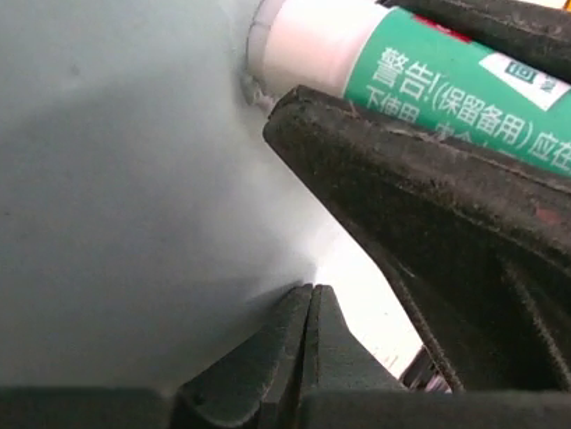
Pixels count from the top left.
**Give the depth of the spot at (x=247, y=151) relative to the camera. No need to be exact.**
3 in

**How far away does the spot at (x=257, y=302) sit from the point where this was shot? No need to be exact.**
4 in

**How much is the distance from the spot at (x=257, y=302) to the spot at (x=126, y=196)? No need to be exact.**
2 in

**So is the spot at (x=126, y=196) further from the camera than 4.1 in, would you say?**
No

